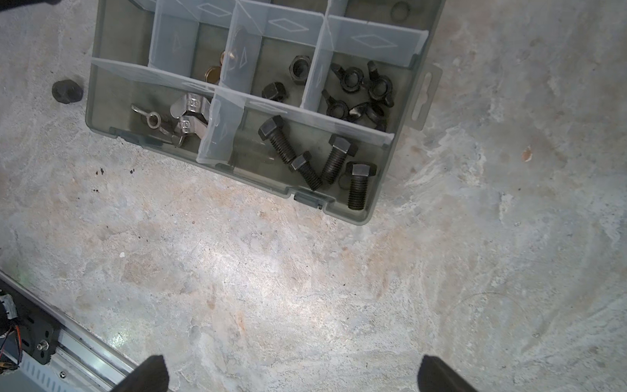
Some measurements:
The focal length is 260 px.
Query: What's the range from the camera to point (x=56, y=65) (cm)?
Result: Around 31.8 cm
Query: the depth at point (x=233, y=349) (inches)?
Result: Around 11.4 in
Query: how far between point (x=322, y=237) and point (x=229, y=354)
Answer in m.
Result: Around 0.177 m
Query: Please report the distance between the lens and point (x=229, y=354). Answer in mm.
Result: Around 289 mm
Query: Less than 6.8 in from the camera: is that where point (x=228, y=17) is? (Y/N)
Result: N
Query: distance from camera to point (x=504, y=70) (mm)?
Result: Around 238 mm
